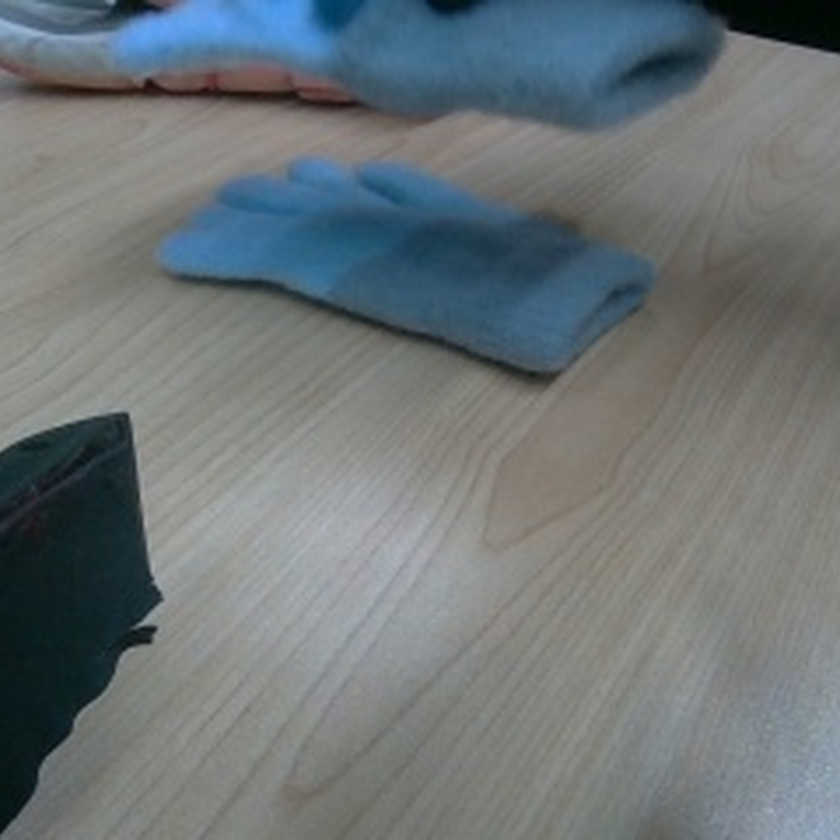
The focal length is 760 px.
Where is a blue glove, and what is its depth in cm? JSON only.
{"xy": [456, 271], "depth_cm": 20.1}
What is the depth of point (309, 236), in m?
0.217
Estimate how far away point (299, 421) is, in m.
0.178
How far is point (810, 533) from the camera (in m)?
0.158
